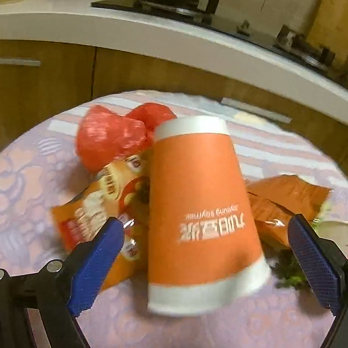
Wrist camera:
When the orange paper cup at (203, 208) and the red plastic bag at (118, 139) are compared by camera distance, the farther is the red plastic bag.
For the orange paper cup at (203, 208), the width is 66mm.
